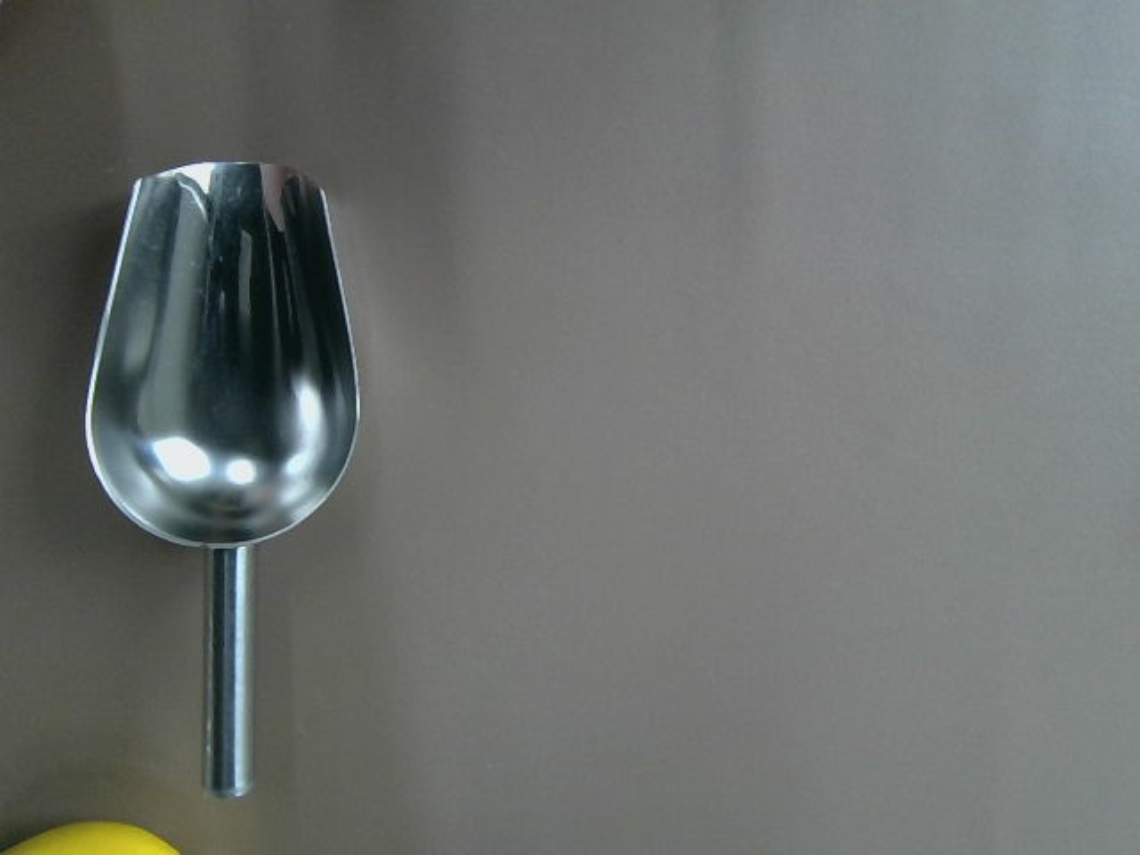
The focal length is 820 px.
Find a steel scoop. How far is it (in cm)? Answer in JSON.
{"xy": [221, 357], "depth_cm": 31.9}
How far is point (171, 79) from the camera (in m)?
0.322
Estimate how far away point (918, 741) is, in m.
0.400
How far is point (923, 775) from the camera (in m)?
0.403
